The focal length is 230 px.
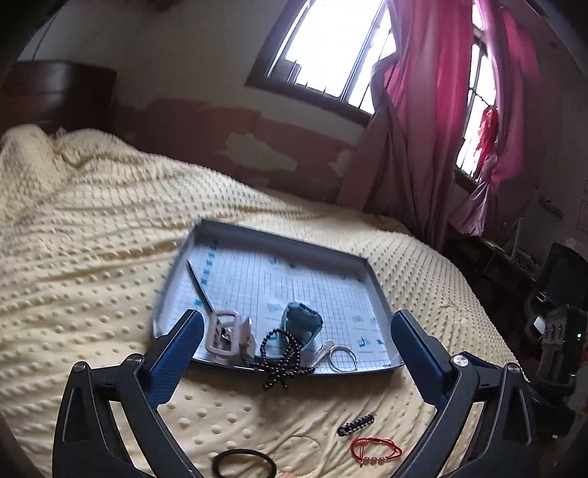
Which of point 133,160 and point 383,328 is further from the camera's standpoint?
point 133,160

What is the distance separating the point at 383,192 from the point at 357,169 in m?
0.18

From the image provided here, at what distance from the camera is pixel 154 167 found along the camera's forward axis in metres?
0.50

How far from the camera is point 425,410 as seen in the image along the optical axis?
221 mm

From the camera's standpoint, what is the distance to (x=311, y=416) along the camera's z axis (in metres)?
0.20

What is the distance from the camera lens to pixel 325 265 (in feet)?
1.48

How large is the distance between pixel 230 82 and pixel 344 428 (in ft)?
4.22

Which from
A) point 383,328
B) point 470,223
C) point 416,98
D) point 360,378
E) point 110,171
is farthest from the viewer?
point 470,223

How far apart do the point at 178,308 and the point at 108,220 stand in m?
0.22

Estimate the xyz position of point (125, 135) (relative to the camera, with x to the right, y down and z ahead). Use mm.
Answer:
(-1006, -665, 924)

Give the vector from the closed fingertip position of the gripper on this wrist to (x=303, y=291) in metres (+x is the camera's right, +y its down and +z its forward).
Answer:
(0.014, 0.038, 0.243)

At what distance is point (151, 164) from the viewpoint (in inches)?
19.93

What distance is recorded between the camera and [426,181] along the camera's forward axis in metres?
0.96

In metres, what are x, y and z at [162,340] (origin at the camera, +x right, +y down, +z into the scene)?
(-0.055, 0.038, 0.076)

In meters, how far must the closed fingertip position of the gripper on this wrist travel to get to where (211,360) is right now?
0.14

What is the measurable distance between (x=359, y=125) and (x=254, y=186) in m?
0.62

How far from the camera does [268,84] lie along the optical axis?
2.897ft

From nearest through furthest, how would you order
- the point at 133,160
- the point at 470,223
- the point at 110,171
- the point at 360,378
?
the point at 360,378 → the point at 110,171 → the point at 133,160 → the point at 470,223

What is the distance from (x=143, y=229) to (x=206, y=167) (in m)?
0.85

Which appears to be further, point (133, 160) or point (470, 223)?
point (470, 223)

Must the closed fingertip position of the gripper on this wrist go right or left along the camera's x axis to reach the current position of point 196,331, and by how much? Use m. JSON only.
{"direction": "left", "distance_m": 0.048}

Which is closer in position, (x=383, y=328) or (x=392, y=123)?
(x=383, y=328)

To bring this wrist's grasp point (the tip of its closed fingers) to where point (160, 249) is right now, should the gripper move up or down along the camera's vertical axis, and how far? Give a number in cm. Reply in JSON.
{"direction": "up", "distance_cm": 3.2}

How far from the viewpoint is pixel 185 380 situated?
182mm

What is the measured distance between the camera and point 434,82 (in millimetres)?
746

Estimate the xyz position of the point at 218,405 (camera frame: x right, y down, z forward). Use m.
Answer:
(-0.076, 0.157, 0.175)

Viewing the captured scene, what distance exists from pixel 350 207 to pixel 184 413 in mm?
1043
